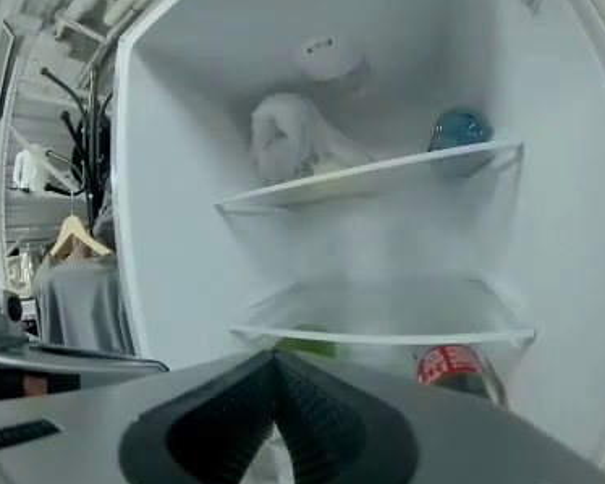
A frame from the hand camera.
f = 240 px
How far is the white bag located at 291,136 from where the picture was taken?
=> Its depth is about 16.0 inches.
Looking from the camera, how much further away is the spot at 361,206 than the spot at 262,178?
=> 2.9 inches behind.
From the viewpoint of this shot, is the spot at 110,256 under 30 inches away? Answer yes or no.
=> yes
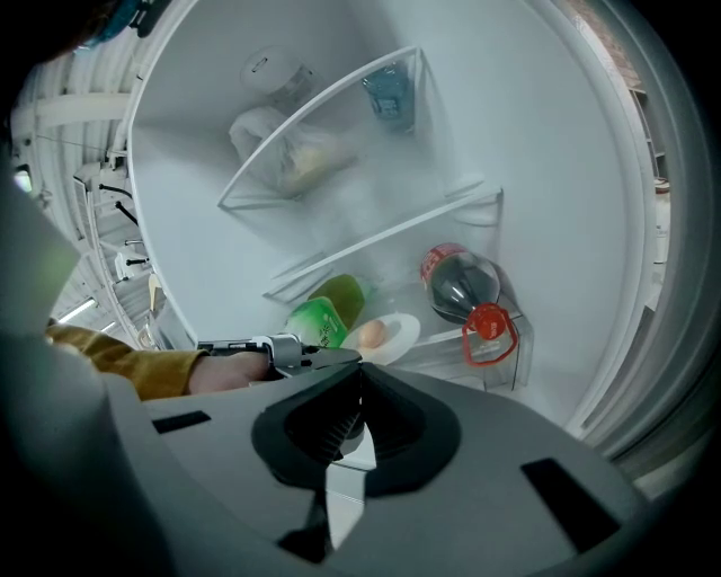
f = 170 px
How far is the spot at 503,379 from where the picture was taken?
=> Its depth is about 8.7 inches.
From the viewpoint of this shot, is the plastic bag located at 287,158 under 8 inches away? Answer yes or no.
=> no
